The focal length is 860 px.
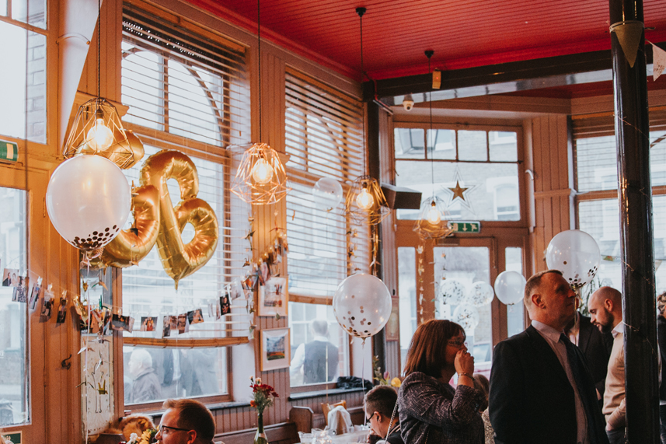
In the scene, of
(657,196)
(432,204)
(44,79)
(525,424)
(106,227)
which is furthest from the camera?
(657,196)

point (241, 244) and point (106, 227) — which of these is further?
point (241, 244)

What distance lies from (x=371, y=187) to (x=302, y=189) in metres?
0.79

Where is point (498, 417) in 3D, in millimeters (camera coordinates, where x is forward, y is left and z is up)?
(3582, -703, -833)

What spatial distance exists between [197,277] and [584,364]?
3840mm

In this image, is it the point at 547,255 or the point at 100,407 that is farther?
the point at 547,255

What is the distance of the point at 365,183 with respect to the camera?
26.6ft

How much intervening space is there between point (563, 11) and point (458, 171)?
3173 millimetres

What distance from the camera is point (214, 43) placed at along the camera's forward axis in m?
7.56

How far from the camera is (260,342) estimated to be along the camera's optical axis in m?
7.42

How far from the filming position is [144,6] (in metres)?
6.64

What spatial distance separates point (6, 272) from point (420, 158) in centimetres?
641

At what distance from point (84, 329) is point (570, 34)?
543 centimetres

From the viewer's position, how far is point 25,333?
5324 mm

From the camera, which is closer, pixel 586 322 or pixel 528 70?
pixel 586 322

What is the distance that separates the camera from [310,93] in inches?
348

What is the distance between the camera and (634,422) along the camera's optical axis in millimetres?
4012

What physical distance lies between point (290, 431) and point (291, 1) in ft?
12.0

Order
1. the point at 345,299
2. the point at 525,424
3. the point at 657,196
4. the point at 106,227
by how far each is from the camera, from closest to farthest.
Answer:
the point at 525,424 → the point at 106,227 → the point at 345,299 → the point at 657,196

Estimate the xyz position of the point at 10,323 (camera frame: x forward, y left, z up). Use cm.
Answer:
(528, 200, -63)

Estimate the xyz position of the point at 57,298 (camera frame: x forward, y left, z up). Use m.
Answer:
(5.48, 1.77, -0.49)

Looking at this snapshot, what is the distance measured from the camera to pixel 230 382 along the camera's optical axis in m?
7.35

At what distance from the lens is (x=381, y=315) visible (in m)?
7.01
